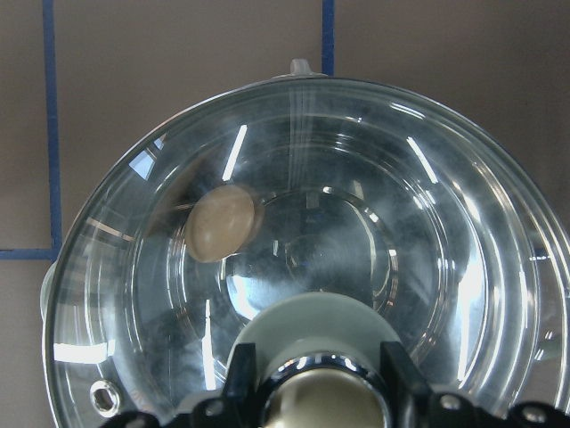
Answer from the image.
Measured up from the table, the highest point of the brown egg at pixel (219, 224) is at 3.6 in.
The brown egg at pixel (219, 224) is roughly 2.2 in across.
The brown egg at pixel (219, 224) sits 10.6 in from the camera.
